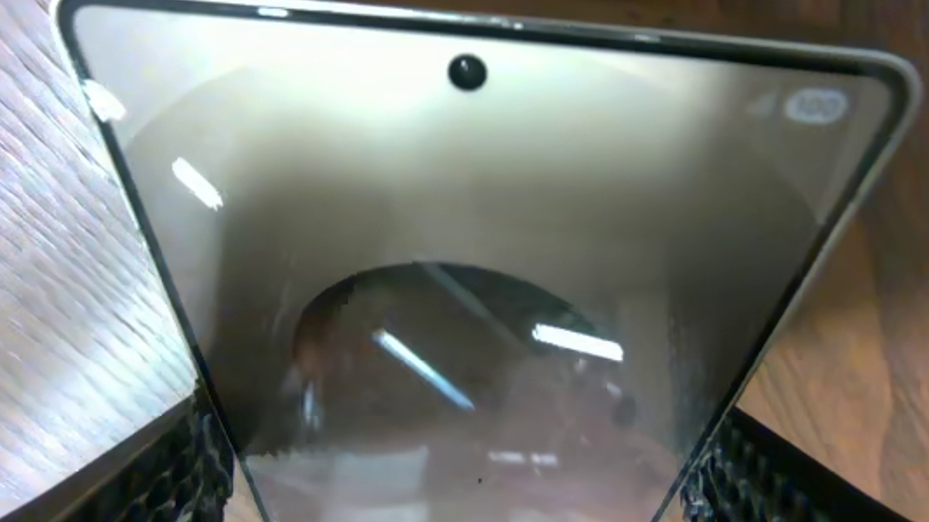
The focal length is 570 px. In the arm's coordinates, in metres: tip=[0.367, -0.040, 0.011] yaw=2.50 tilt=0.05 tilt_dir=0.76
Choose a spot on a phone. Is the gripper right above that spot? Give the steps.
Phone: pixel (493, 209)
Going straight down, the gripper lands at: (469, 347)
Offset right in the image: about 0.003 m
Offset up in the image: about 0.043 m
Image right, in the arm's axes = (cos(yaw), sin(yaw)) = (cos(2.50), sin(2.50)) = (-0.801, 0.598)
Image up, in the arm's axes = (-sin(yaw), cos(yaw)) = (-0.598, -0.801)
Move = offset right * image right + offset up * image up = 0.003 * (-0.801, 0.598) + 0.043 * (-0.598, -0.801) = (-0.028, -0.033) m
Goal = tip + move = (0.367, -0.040) + (-0.028, -0.033) = (0.339, -0.073) m
Length of the move = sqrt((-0.028)^2 + (-0.033)^2) = 0.043 m
Lined up (within 0.02 m)? 0.043 >= 0.02, so no
